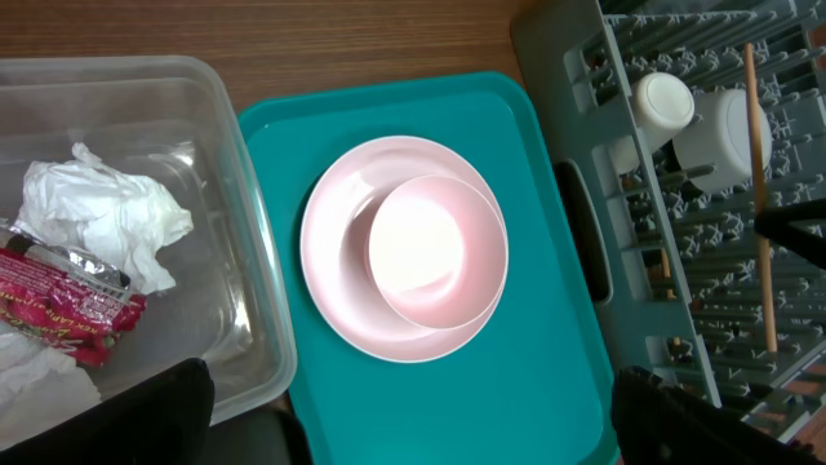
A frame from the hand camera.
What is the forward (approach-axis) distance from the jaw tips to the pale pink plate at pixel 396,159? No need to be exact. 28 centimetres
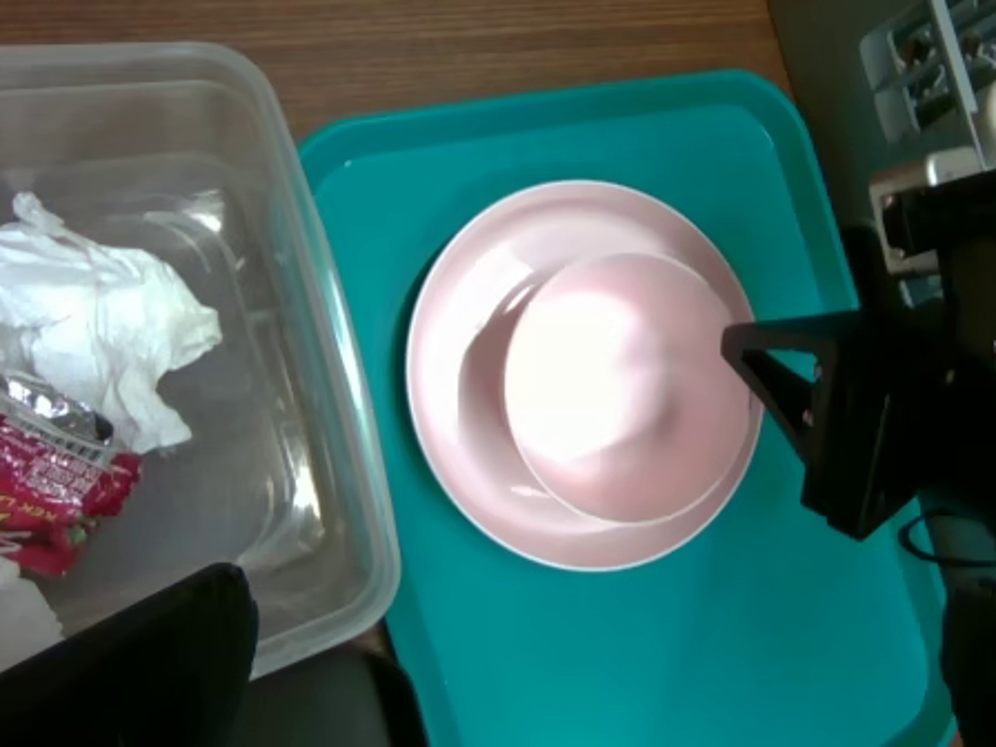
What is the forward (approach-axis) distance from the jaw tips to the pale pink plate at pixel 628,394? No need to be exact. 25 centimetres
